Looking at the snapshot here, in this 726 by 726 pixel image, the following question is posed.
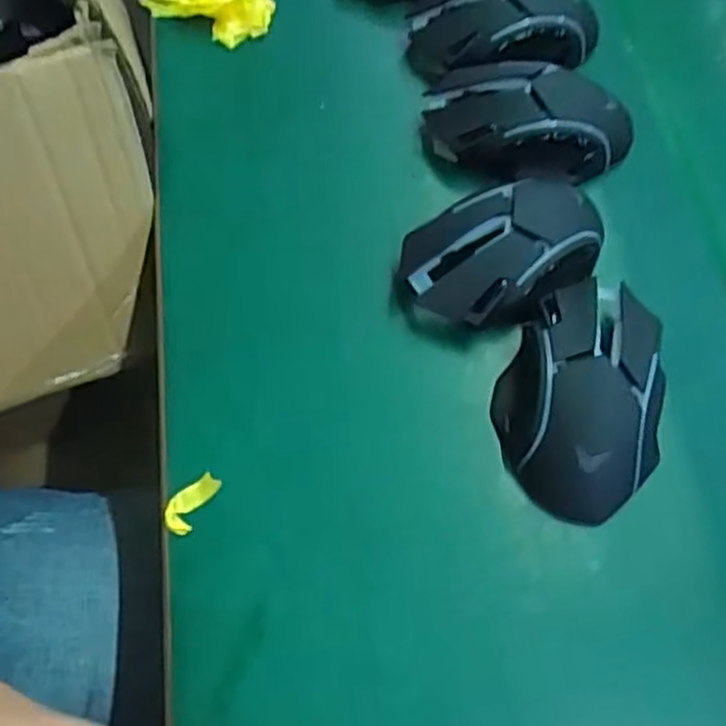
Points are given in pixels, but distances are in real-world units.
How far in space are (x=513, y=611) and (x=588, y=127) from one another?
0.855ft

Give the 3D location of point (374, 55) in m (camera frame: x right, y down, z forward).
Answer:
(0.007, -0.183, 0.455)

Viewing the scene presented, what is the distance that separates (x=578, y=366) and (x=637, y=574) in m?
0.10

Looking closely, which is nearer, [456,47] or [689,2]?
[456,47]

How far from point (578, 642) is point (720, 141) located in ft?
1.05

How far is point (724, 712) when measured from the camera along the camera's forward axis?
31.1 centimetres

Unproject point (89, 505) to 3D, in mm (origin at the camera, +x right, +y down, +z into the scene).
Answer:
(-160, 84, 433)

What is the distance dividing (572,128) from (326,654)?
0.979ft

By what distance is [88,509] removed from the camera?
1.405 feet

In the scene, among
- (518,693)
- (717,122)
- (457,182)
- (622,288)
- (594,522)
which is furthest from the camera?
(717,122)

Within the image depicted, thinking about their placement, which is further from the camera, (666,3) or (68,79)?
(666,3)

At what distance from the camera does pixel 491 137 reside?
1.348 ft

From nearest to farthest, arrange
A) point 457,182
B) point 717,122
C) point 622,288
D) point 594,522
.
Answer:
point 594,522 < point 622,288 < point 457,182 < point 717,122

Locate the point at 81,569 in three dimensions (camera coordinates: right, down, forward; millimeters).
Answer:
(-151, 111, 395)

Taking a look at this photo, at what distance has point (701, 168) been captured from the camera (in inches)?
17.68

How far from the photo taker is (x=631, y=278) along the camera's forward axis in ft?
1.26

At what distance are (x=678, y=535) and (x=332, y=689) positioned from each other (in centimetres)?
17.4

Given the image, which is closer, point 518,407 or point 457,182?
point 518,407

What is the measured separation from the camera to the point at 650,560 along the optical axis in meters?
0.34

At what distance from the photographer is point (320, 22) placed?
471 mm

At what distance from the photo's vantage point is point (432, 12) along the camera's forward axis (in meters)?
0.46

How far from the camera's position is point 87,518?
42.0 centimetres

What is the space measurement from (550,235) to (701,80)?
0.21m
